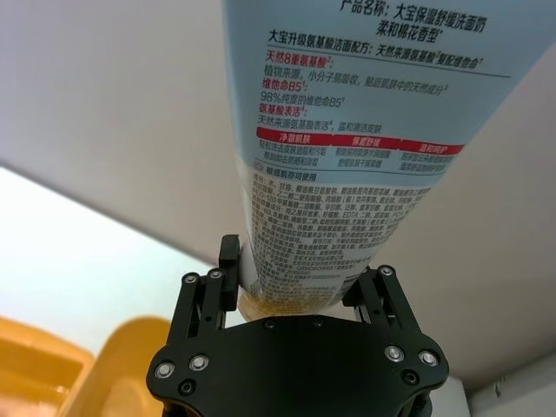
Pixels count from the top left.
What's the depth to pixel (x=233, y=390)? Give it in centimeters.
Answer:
9.9 centimeters
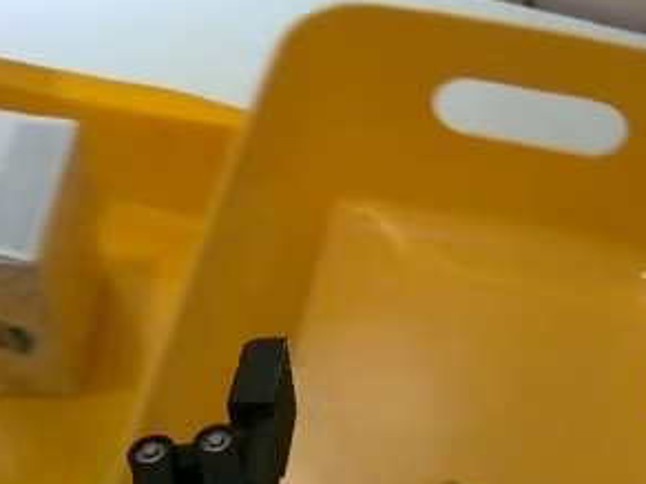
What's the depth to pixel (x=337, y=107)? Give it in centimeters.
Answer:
36.9 centimeters
